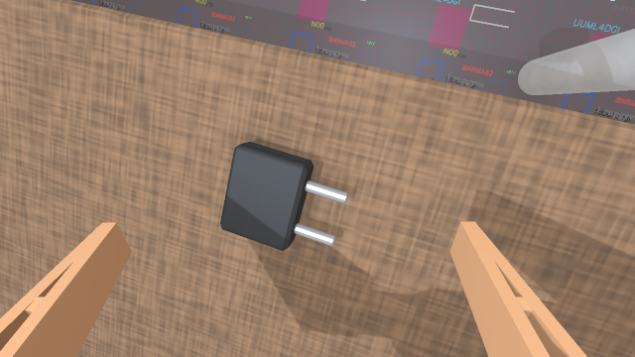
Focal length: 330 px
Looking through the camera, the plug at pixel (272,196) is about thirteen centimetres away.
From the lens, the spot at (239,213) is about thirteen centimetres away.
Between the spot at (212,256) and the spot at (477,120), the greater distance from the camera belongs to the spot at (212,256).
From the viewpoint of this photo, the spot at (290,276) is fifteen centimetres away.
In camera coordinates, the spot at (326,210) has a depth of fourteen centimetres.
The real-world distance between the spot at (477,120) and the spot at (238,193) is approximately nine centimetres.
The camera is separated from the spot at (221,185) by fifteen centimetres.
